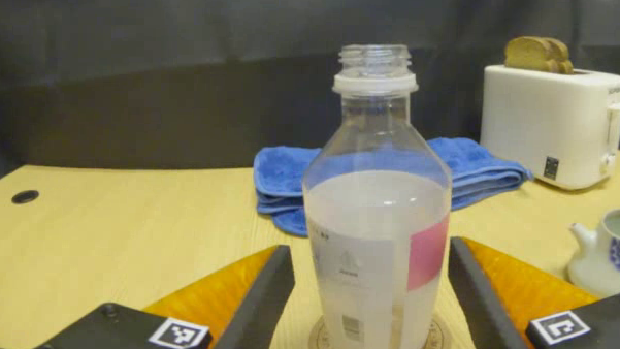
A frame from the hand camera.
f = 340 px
Between the surface at <552, 303> and the surface at <526, 74>, the distance is 0.410 meters.
The estimated depth of the surface at <404, 264> from the camera is 0.120 meters.
For the surface at <526, 74> versus the surface at <160, 71>, the deeper object is the surface at <160, 71>.
The distance from the camera to the surface at <250, 99> is 0.487 meters.
Between the surface at <91, 86> and the surface at <552, 303>, the nearer to the camera turns out to be the surface at <552, 303>.
The z-distance from the camera to the surface at <352, 265> is 0.124 meters.
The actual distance between the surface at <250, 99> and the surface at <404, 264> is close to 0.422 meters.
